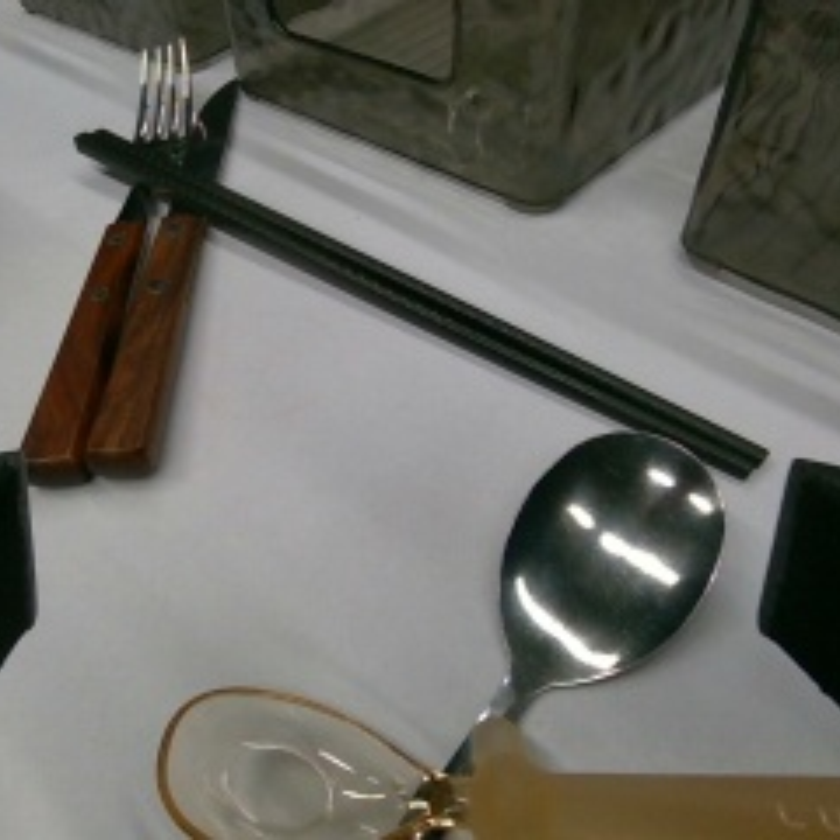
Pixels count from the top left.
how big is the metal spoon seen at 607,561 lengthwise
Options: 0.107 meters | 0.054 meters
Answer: 0.054 meters
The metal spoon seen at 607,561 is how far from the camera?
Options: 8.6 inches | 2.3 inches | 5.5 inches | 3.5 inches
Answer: 5.5 inches
